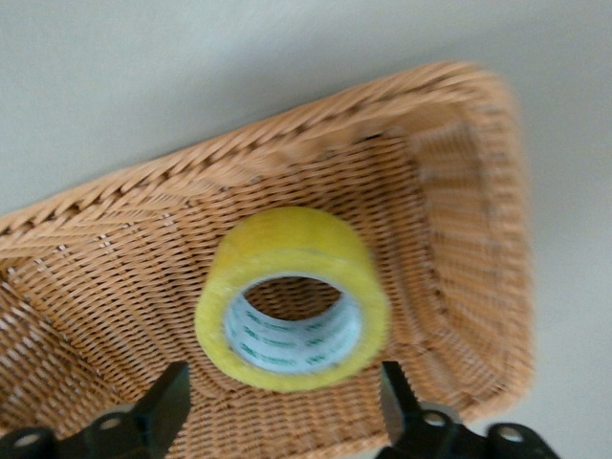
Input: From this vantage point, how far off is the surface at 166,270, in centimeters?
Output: 25.6 cm
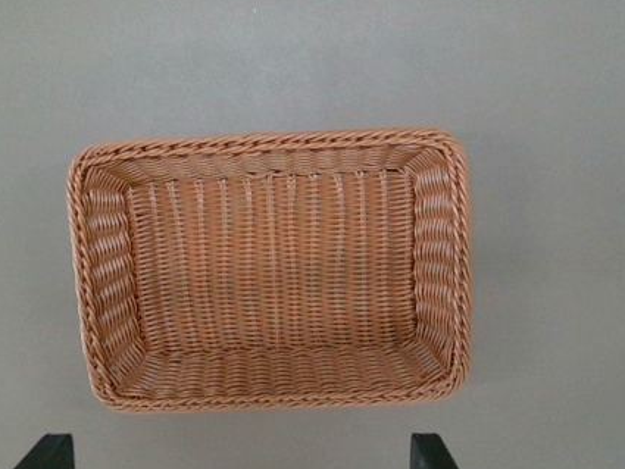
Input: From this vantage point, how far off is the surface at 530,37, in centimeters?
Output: 53.4 cm
